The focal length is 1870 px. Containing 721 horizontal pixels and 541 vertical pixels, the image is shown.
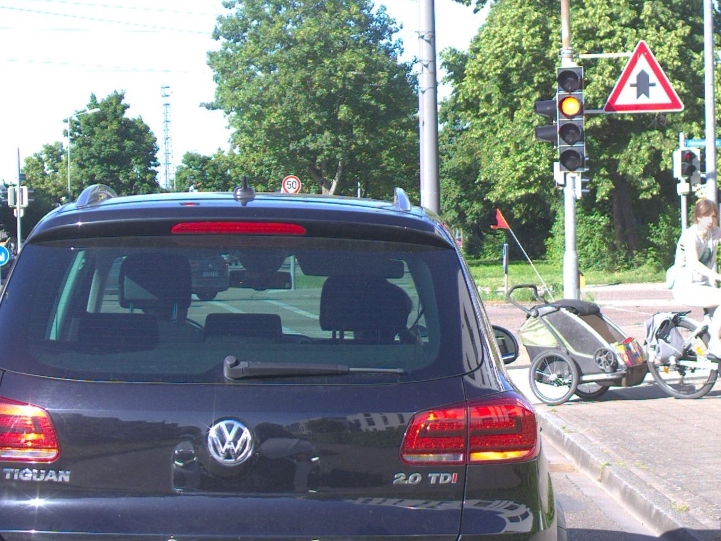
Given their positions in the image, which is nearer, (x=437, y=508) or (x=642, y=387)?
(x=437, y=508)

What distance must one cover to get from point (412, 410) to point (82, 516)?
0.88m

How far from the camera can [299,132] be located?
7098 centimetres

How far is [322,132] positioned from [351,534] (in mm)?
64549

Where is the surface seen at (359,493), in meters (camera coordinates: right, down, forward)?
(0.00, 0.55, 4.65)

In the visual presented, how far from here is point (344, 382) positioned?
4.70 meters

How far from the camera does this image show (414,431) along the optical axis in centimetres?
472

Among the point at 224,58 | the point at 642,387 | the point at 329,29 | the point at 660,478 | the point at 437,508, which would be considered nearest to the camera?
the point at 437,508

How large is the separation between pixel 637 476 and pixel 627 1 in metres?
39.9

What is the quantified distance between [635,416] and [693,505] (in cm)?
497

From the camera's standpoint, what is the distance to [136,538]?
185 inches

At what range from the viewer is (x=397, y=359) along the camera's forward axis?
15.8 ft

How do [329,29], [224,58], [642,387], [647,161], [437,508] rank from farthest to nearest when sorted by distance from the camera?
1. [224,58]
2. [329,29]
3. [647,161]
4. [642,387]
5. [437,508]

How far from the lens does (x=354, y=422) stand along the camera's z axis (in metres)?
4.75

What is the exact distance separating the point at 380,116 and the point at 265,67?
15.8ft

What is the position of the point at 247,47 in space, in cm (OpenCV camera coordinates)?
(-412, -807, 6803)

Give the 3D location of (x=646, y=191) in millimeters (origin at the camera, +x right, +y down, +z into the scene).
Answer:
(8096, -2221, 53103)

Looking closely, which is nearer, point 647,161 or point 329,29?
point 647,161

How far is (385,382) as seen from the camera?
479cm

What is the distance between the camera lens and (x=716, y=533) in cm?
929

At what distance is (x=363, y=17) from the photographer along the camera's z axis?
6714cm

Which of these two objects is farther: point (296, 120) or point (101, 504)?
point (296, 120)

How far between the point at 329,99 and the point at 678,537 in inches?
2282
